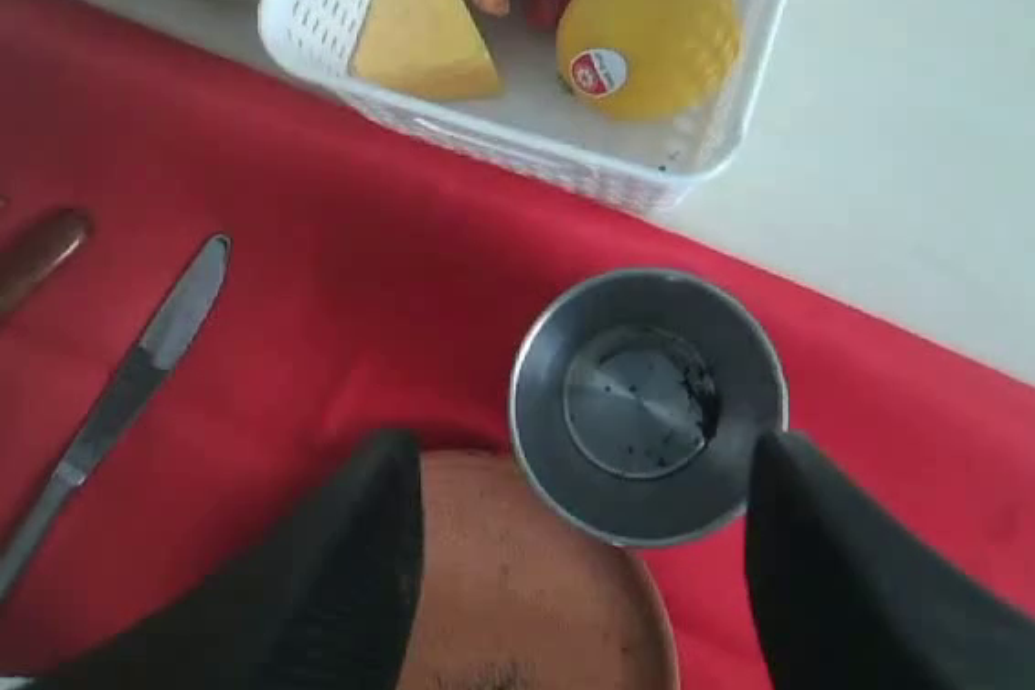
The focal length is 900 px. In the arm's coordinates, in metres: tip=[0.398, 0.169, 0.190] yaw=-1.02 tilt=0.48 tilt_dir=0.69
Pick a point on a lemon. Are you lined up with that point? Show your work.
Lemon: pixel (648, 35)
Going straight down, the gripper lands at: (613, 405)
Gap right in the picture: about 0.010 m
Gap up in the picture: about 0.123 m
Picture right, in the arm's axes = (cos(yaw), sin(yaw)) = (cos(-1.02), sin(-1.02)) = (0.523, -0.852)
Picture up, in the arm's axes = (-sin(yaw), cos(yaw)) = (0.852, 0.523)
Move = gap right * picture right + gap up * picture up = 0.010 * (0.523, -0.852) + 0.123 * (0.852, 0.523) = (0.110, 0.056) m
Target = tip + move = (0.398, 0.169) + (0.110, 0.056) = (0.508, 0.225) m
Length of the move = sqrt(0.110^2 + 0.056^2) = 0.123 m
Lined up (within 0.02 m)? 0.123 >= 0.02, so no
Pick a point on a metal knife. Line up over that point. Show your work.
Metal knife: pixel (172, 328)
Going straight down, the gripper lands at: (613, 405)
Gap right in the picture: about -0.166 m
Gap up in the picture: about 0.024 m
Picture right, in the arm's axes = (cos(yaw), sin(yaw)) = (cos(-1.02), sin(-1.02)) = (0.523, -0.852)
Picture up, in the arm's axes = (-sin(yaw), cos(yaw)) = (0.852, 0.523)
Move = gap right * picture right + gap up * picture up = -0.166 * (0.523, -0.852) + 0.024 * (0.852, 0.523) = (-0.066, 0.154) m
Target = tip + move = (0.398, 0.169) + (-0.066, 0.154) = (0.332, 0.323) m
Length of the move = sqrt((-0.066)^2 + 0.154^2) = 0.168 m
Already lined up (within 0.02 m)? 0.168 >= 0.02, so no
